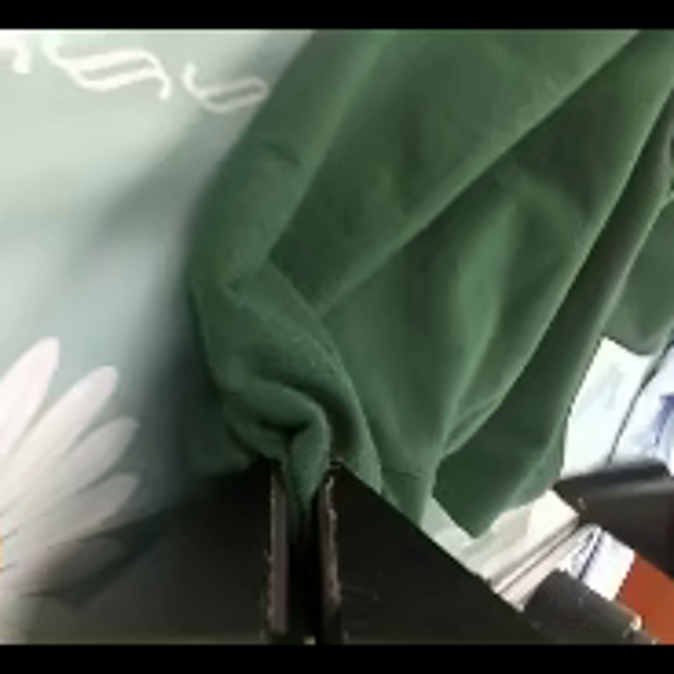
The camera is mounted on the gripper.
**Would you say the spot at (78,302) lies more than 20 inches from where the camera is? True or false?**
False

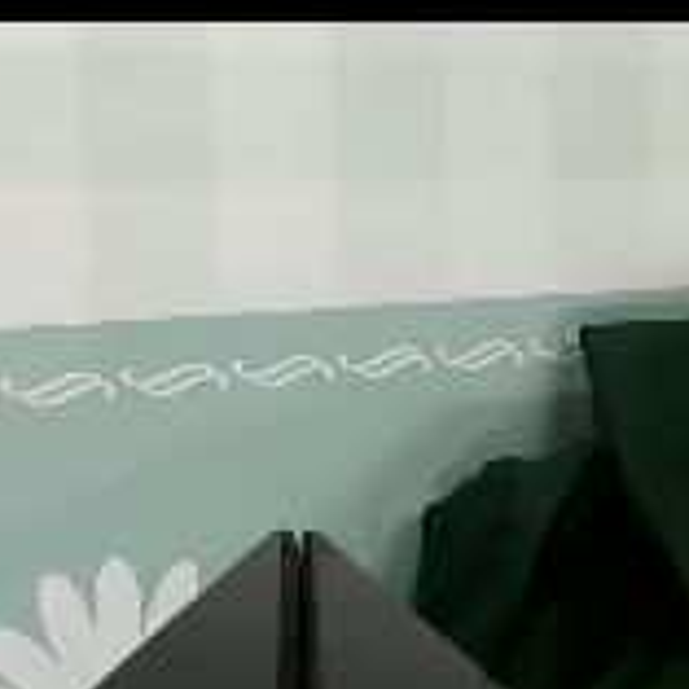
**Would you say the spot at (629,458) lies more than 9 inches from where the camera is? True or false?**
True

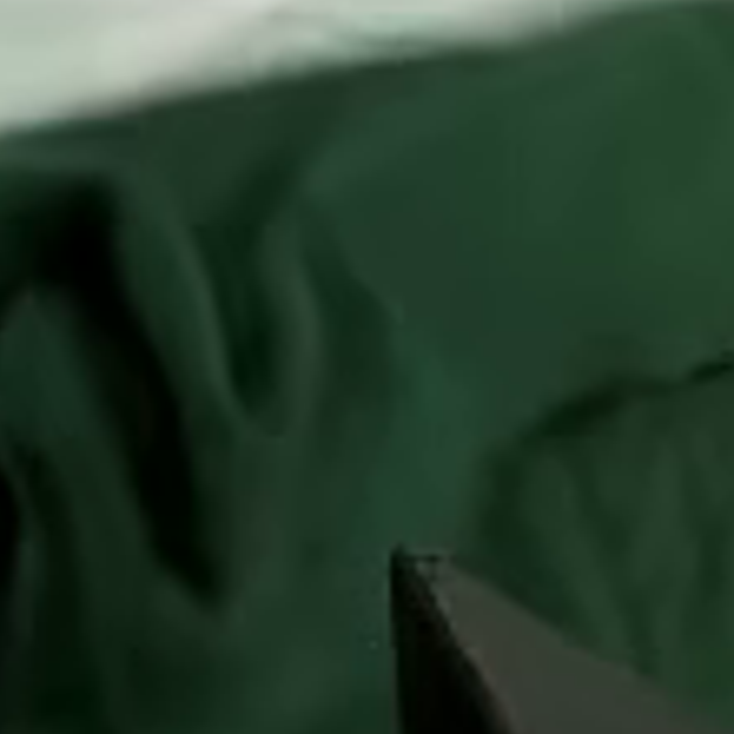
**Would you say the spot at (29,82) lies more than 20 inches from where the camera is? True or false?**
False

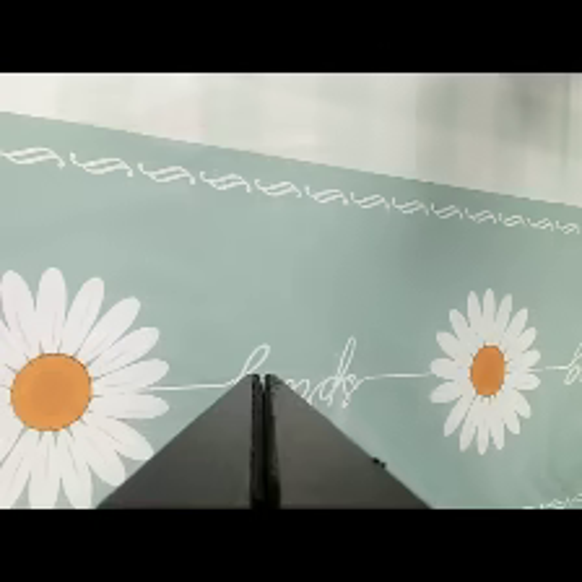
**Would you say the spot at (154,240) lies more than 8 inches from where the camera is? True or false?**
True

